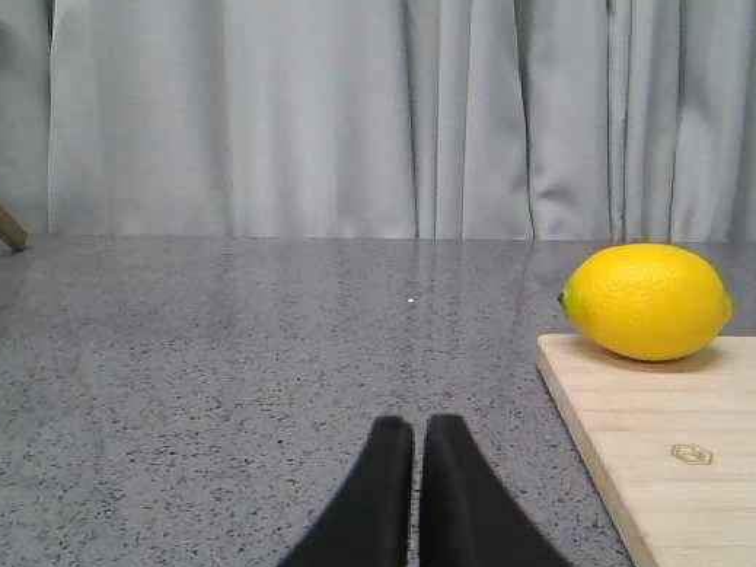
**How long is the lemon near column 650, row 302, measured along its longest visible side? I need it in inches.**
3.6 in.

